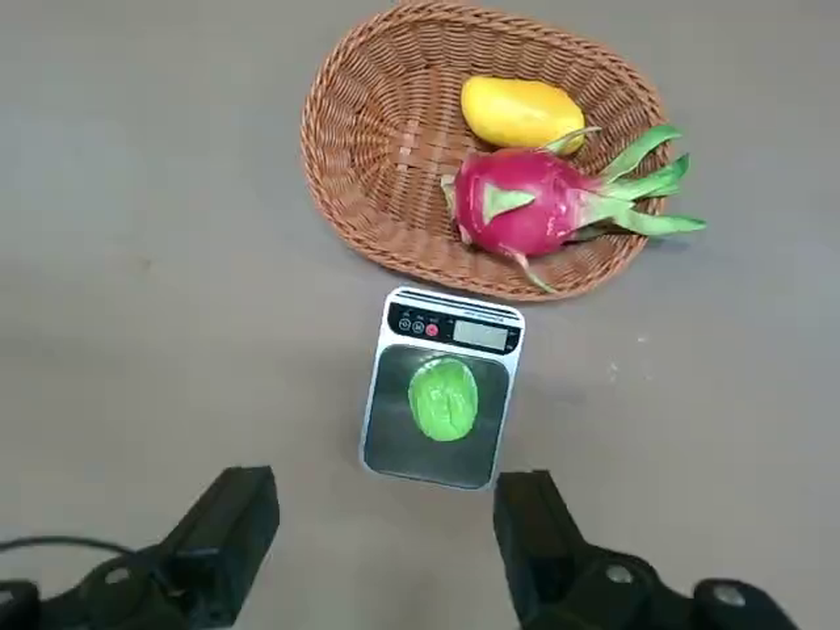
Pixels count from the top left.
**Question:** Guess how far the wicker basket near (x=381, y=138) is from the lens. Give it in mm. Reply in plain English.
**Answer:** The wicker basket near (x=381, y=138) sits 521mm from the camera.

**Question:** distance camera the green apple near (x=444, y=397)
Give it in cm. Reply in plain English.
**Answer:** From the lens, the green apple near (x=444, y=397) is about 45.5cm away.

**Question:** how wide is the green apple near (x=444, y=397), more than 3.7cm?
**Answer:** yes

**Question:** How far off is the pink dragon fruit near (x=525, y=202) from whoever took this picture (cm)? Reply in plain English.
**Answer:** In camera coordinates, the pink dragon fruit near (x=525, y=202) has a depth of 40.1cm.

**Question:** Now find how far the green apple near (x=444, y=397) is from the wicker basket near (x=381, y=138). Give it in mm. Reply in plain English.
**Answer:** Going straight from the wicker basket near (x=381, y=138) to the green apple near (x=444, y=397) covers 271mm.

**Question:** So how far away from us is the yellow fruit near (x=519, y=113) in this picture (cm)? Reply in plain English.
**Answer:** From the viewpoint of this photo, the yellow fruit near (x=519, y=113) is 45.7cm away.

